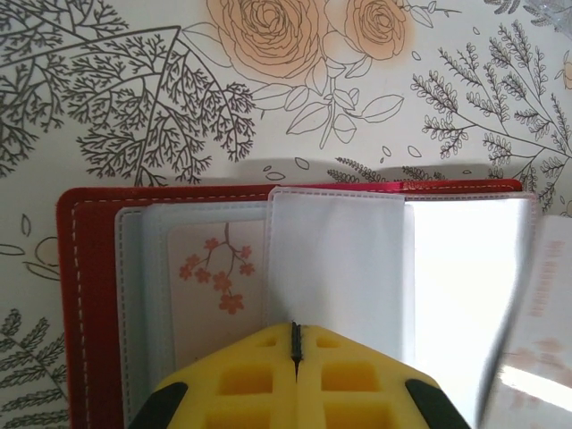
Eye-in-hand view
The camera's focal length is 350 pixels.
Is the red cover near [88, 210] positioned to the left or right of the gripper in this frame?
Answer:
left
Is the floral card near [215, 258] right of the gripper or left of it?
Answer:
left
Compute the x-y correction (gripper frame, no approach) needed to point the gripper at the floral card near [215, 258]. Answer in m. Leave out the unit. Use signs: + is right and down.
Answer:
-0.020, -0.023
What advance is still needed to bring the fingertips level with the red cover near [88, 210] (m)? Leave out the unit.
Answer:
0.006
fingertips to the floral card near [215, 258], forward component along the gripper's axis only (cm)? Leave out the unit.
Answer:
0.5
